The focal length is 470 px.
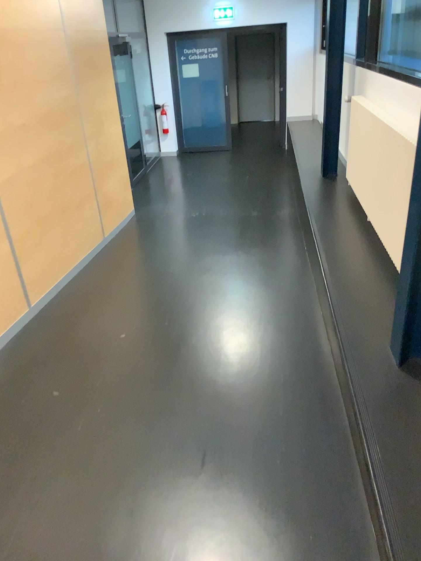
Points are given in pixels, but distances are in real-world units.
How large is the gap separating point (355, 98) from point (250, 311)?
7.01 feet

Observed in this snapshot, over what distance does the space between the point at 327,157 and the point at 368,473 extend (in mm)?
3680

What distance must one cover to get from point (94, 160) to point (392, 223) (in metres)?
2.87

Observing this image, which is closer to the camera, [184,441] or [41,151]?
[184,441]

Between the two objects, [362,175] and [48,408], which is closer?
[48,408]

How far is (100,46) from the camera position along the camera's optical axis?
4.36 metres

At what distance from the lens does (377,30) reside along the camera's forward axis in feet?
13.1

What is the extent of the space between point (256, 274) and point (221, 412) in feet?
5.63

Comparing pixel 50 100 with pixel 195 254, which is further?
pixel 195 254

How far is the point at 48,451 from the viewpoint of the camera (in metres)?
2.07

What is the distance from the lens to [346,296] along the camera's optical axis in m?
2.74

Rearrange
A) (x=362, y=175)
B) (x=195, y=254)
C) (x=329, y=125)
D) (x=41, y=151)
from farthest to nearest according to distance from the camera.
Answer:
(x=329, y=125), (x=195, y=254), (x=362, y=175), (x=41, y=151)

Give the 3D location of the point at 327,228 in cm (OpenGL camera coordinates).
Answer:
(94, 42, -374)

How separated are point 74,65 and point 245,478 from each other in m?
3.77

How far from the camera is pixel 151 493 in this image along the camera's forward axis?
182cm

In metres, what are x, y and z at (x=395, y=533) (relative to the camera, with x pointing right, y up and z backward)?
(0.58, -0.80, -1.49)

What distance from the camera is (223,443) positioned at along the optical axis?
6.73ft

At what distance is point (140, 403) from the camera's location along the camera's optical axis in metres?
2.35

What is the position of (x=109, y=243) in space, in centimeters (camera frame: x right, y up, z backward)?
(-103, 38, -477)

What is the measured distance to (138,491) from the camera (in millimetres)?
1833

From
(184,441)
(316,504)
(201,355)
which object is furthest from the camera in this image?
(201,355)

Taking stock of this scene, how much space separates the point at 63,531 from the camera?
1.69 m

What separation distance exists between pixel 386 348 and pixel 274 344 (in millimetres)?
708
